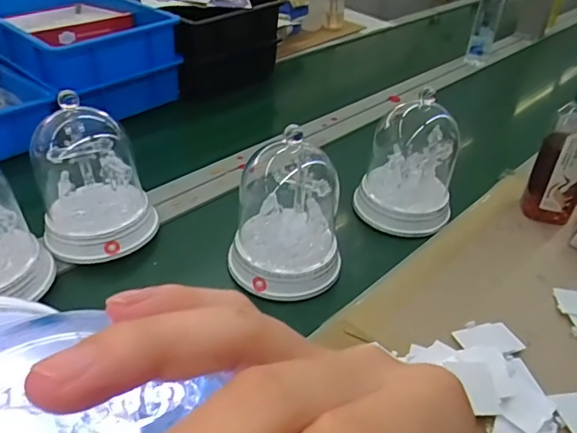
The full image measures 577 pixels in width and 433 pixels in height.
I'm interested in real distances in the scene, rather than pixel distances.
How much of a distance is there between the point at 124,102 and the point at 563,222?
827 mm

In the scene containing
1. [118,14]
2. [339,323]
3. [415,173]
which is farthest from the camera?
[118,14]

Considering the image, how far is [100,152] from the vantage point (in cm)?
70.4

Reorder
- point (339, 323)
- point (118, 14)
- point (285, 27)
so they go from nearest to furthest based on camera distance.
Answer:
1. point (339, 323)
2. point (118, 14)
3. point (285, 27)

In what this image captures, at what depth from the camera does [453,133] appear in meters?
0.740

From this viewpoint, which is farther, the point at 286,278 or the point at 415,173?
the point at 415,173

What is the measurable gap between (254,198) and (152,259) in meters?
0.191

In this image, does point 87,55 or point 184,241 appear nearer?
point 184,241

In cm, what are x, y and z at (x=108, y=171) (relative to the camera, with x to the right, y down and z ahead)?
(-25.3, -6.3, 71.1)

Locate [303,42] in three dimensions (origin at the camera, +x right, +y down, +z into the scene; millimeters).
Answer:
(47, -561, 1631)

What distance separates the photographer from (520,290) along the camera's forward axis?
69.3 centimetres

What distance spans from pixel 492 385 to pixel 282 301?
0.889 ft

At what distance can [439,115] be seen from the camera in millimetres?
740

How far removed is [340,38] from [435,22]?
78.7 cm

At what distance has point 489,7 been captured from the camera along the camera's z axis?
1.344 metres

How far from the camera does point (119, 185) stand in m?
0.719

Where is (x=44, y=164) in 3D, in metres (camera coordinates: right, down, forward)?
(-0.314, -0.067, 0.647)

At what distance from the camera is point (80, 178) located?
0.720m

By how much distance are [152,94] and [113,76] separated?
102 millimetres

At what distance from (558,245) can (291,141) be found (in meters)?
0.451

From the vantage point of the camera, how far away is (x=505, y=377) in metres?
0.532

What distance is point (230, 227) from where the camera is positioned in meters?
0.725

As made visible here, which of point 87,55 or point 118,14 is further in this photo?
point 118,14
